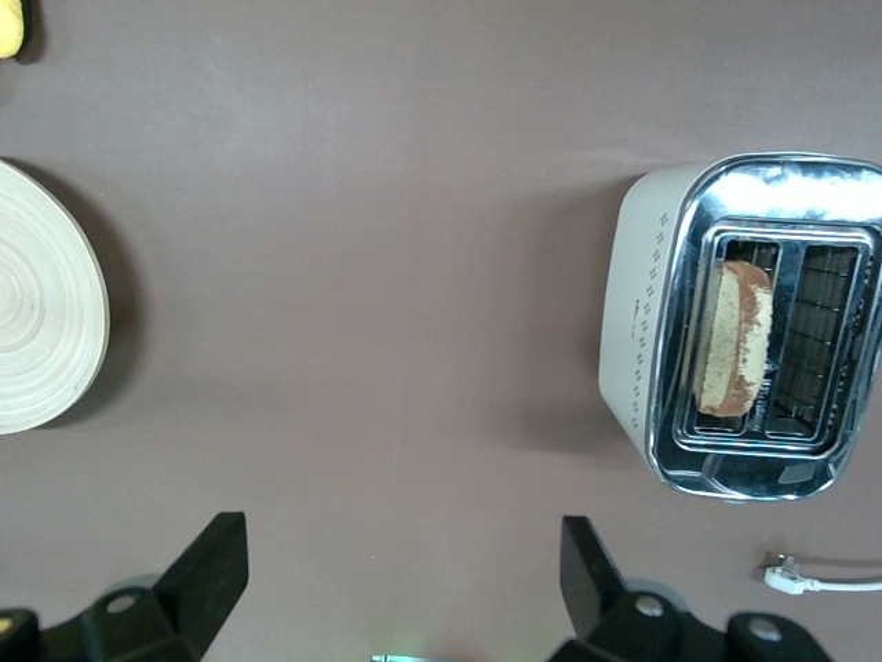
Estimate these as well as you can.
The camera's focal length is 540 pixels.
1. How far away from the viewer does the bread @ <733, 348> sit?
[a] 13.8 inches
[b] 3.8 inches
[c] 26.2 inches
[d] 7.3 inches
a
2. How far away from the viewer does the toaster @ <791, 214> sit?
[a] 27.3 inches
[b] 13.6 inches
b
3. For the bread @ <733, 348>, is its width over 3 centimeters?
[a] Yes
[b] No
a
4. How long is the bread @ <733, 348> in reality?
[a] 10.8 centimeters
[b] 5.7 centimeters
a
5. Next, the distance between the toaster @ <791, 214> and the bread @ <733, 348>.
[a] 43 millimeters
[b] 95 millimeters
b
